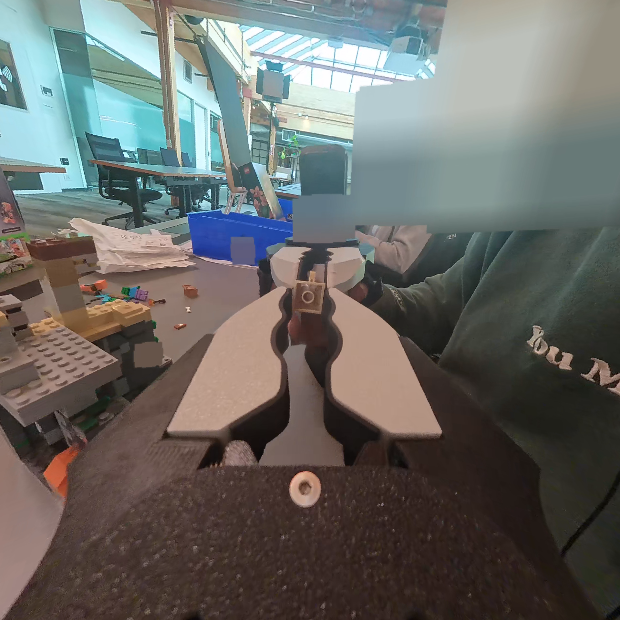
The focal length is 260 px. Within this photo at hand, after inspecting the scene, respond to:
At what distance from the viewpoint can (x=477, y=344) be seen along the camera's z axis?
25.0 cm

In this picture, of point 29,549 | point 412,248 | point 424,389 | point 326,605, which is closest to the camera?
point 326,605

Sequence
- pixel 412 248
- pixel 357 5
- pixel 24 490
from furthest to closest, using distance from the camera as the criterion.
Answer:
pixel 357 5 → pixel 412 248 → pixel 24 490

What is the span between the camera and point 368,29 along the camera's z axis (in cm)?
369.3

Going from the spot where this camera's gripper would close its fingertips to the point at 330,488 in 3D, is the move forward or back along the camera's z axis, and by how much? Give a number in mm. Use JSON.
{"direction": "back", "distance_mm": 94}

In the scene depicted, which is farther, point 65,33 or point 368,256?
point 65,33

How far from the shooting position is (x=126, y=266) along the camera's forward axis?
48.2cm

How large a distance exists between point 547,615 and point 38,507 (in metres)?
0.267

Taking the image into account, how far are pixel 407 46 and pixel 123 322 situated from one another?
492.2 centimetres

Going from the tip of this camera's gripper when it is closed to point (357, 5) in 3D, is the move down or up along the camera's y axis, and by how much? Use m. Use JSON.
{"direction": "up", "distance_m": 4.134}

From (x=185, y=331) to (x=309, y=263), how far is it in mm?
248

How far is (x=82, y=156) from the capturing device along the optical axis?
191.66 inches

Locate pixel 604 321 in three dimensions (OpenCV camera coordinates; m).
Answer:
(0.177, 0.007, 0.156)

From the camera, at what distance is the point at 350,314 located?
0.346 feet

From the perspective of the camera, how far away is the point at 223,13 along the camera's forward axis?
12.296 feet

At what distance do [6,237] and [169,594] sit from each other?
0.647 m

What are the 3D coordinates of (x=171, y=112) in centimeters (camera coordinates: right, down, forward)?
(-229.2, -328.4, 431.9)

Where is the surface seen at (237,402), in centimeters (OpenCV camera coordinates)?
(-1.9, 2.5, 6.9)

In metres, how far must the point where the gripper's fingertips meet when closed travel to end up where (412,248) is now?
0.843

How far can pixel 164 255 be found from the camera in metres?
0.594

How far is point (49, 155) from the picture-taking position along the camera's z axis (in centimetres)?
431.1

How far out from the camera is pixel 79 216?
3457 millimetres

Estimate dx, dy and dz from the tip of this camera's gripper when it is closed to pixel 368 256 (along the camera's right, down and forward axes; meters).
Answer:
(0.046, -0.031, 0.054)

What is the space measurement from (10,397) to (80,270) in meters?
0.094

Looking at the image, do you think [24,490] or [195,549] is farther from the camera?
[24,490]

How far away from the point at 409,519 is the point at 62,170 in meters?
2.427

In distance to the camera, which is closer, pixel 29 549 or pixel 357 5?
pixel 29 549
